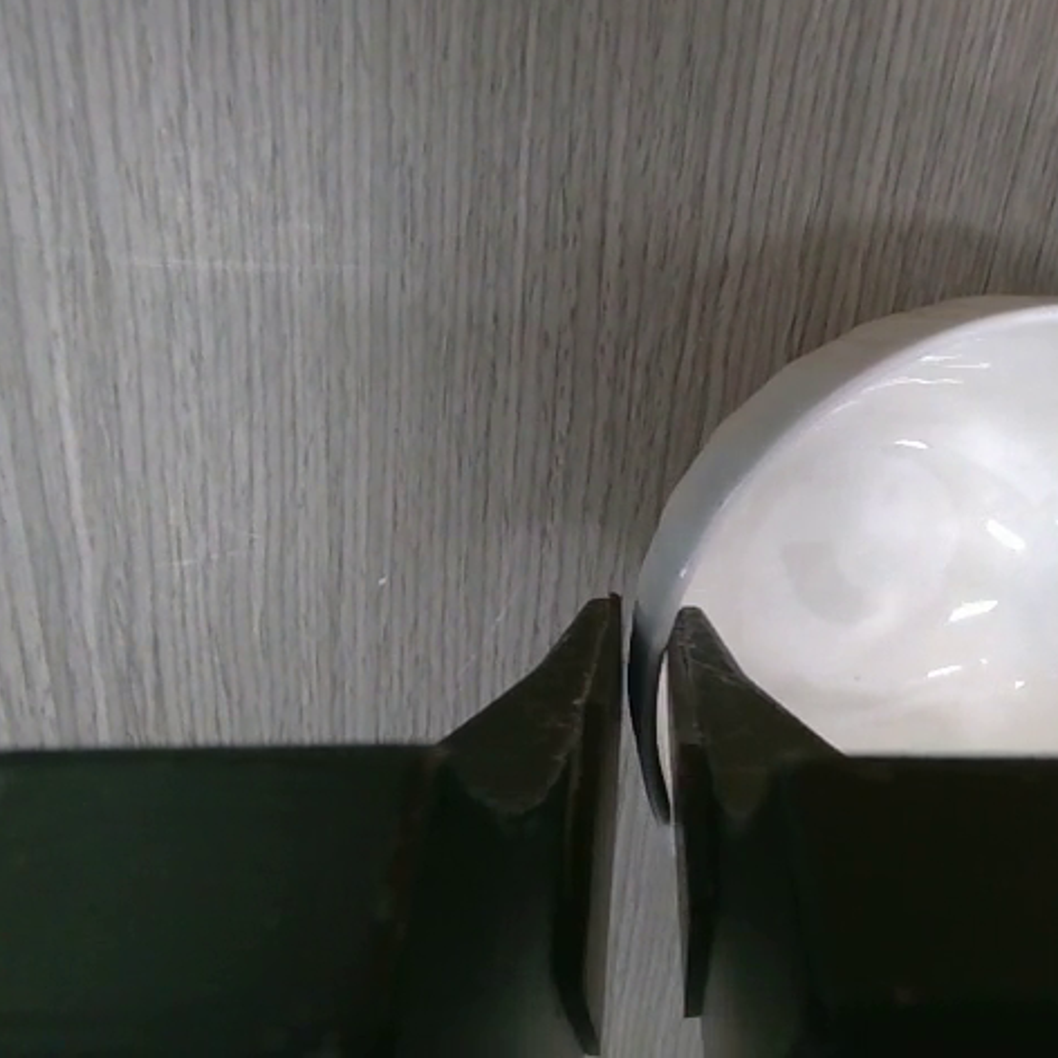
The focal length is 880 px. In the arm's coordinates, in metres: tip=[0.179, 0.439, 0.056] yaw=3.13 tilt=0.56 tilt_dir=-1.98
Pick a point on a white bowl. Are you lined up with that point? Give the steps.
White bowl: pixel (1007, 525)
Going straight down, the gripper lands at: (604, 545)
Gap right in the picture ≈ 0.074 m
Gap up in the picture ≈ 0.009 m
Picture right, in the arm's axes = (cos(yaw), sin(yaw)) = (cos(3.13), sin(3.13)) = (-1.000, 0.012)
Picture up, in the arm's axes = (-sin(yaw), cos(yaw)) = (-0.012, -1.000)
Move = gap right × picture right + gap up × picture up = 0.074 × (-1.000, 0.012) + 0.009 × (-0.012, -1.000) = (-0.074, -0.008) m
New position = tip + move = (0.179, 0.439) + (-0.074, -0.008) = (0.105, 0.431) m
Length of the move = √((-0.074)² + (-0.008)²) = 0.074 m
Lined up (within 0.02 m)? 0.074 ≥ 0.02, so no
